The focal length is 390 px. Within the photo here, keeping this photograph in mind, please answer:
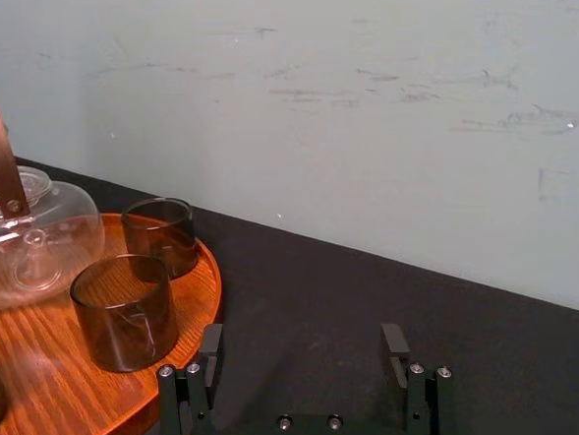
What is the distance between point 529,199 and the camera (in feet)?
1.103

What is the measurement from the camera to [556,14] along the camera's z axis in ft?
0.933

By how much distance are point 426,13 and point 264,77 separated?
174 millimetres

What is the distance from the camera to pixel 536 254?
13.72 inches

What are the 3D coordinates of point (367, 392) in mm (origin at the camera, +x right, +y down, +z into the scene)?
(52, 118, 260)

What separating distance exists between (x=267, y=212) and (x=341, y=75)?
18.9 cm

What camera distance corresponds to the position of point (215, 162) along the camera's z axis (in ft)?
1.653

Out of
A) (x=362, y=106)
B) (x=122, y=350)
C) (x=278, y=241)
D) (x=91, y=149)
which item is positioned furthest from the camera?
(x=91, y=149)

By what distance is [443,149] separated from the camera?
1.171 ft

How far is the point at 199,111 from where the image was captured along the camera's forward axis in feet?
1.599

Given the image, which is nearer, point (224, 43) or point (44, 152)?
point (224, 43)

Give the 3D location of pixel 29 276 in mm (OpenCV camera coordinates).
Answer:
(-215, 48, 316)

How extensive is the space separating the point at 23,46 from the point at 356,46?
570 millimetres

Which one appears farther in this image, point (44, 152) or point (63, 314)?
point (44, 152)

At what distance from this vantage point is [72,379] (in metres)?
0.267

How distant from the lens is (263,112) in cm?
44.0

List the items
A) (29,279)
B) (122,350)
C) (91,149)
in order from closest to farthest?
(122,350)
(29,279)
(91,149)

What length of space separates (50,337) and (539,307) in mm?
412

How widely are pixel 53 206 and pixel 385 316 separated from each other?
30.7cm

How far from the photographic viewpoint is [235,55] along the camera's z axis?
43.2 cm

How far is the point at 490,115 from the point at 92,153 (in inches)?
22.82

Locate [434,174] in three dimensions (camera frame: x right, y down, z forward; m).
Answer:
(0.139, -0.041, 0.369)

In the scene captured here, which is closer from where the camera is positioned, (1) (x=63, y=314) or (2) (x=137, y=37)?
(1) (x=63, y=314)
